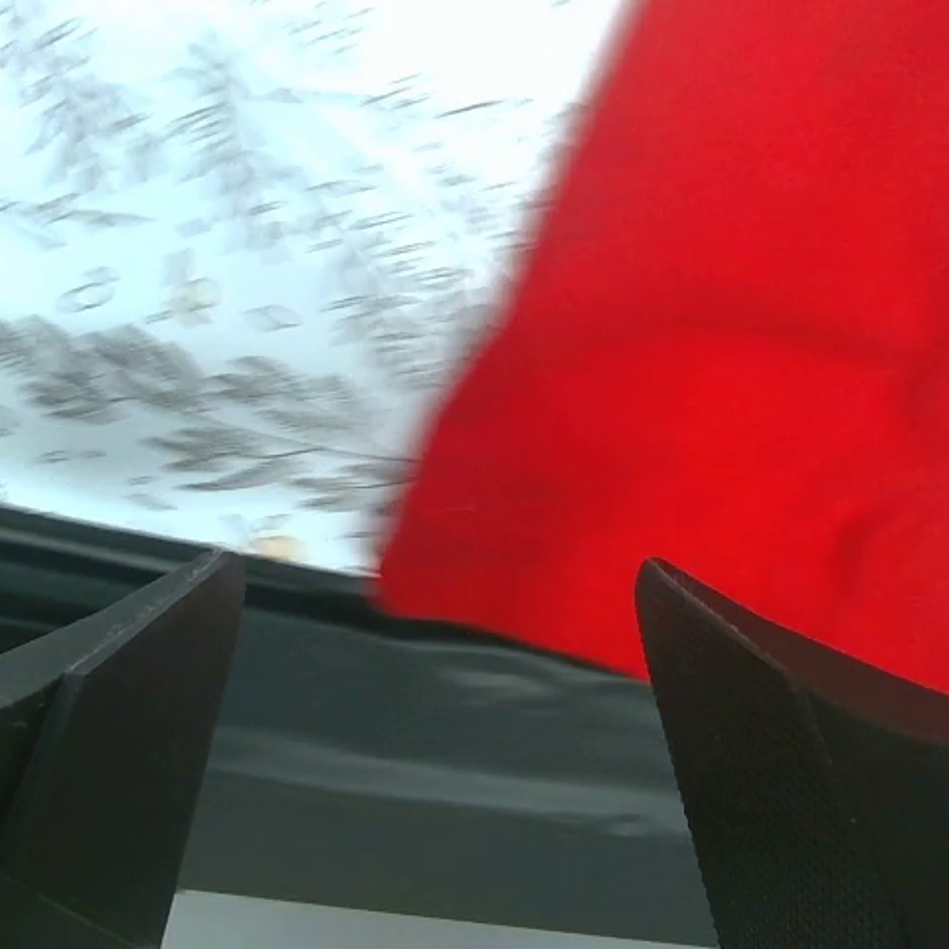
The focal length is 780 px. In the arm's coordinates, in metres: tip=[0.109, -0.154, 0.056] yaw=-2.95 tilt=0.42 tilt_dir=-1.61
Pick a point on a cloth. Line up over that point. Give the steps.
Cloth: at (813, 335)
Where the gripper would land: (415, 474)
Error right in the image ≈ 0.091 m
Error up in the image ≈ 0.034 m
Image right, in the arm's axes = (cos(yaw), sin(yaw)) = (cos(-2.95), sin(-2.95)) = (-0.982, -0.190)
Image up, in the arm's axes = (-sin(yaw), cos(yaw)) = (0.190, -0.982)
Move = error right × image right + error up × image up = 0.091 × (-0.982, -0.190) + 0.034 × (0.190, -0.982) = (-0.083, -0.051) m
New position = tip + move = (0.109, -0.154) + (-0.083, -0.051) = (0.026, -0.205) m
Length of the move = √((-0.083)² + (-0.051)²) = 0.097 m
Lined up before the move (within 0.02 m)? 0.097 ≥ 0.02, so no
